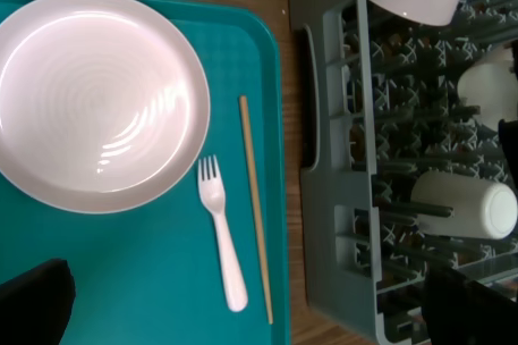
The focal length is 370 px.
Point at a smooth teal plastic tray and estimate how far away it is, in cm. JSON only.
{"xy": [112, 283], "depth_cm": 32.7}
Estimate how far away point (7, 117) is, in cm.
29.2
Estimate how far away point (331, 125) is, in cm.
36.4
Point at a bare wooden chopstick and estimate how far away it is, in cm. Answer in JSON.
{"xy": [256, 216], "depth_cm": 38.1}
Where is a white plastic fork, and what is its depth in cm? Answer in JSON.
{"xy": [223, 241], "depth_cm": 35.9}
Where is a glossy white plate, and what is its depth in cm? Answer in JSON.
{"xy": [90, 97], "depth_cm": 31.9}
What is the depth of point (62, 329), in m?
0.092
